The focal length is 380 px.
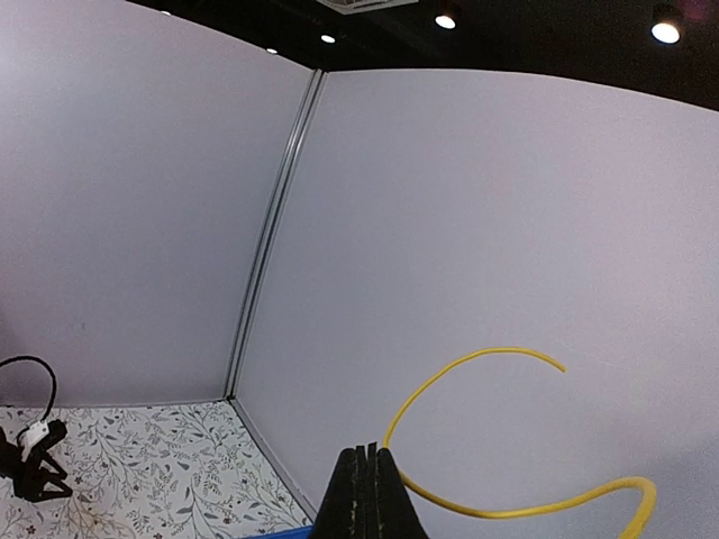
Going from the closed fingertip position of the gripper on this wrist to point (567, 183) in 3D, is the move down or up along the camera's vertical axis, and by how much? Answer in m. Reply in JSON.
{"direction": "up", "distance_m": 0.161}

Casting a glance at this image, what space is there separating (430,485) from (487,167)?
1.666 ft

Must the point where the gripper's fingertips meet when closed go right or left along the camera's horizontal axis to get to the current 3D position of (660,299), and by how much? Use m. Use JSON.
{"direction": "right", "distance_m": 0.340}

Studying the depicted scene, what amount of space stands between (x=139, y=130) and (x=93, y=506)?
0.772 m

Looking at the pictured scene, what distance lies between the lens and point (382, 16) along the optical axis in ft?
10.275

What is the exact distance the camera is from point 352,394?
0.700 m

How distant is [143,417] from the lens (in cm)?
81.3

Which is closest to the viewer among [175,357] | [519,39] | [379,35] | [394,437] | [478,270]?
[478,270]

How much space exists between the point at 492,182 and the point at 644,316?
281mm

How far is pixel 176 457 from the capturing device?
739 mm

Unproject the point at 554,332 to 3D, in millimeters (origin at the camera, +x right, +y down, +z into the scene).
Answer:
(246, 84, 442)

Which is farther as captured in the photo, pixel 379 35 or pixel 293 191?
pixel 379 35

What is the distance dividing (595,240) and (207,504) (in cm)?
83.9

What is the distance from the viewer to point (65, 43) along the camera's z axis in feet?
1.667

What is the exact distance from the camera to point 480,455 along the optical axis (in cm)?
49.4

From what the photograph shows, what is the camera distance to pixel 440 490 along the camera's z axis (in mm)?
532

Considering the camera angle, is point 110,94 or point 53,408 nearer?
point 110,94

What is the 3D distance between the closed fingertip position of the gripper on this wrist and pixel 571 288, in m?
0.427

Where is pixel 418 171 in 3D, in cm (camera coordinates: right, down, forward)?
(9.7, -16.2, 62.9)

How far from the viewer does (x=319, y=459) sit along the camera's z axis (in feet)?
2.488

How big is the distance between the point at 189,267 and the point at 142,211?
7.35 inches

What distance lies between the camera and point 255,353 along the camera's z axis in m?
0.986

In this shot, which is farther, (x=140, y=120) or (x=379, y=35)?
(x=379, y=35)

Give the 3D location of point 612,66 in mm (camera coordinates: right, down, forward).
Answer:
(2002, -1596, 2303)

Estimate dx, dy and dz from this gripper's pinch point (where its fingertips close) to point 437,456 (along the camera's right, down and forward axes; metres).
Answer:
(0.119, 0.247, 0.454)

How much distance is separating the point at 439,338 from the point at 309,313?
13.46 inches

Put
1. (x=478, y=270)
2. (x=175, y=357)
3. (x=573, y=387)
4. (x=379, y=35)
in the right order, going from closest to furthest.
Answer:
(x=573, y=387)
(x=478, y=270)
(x=175, y=357)
(x=379, y=35)
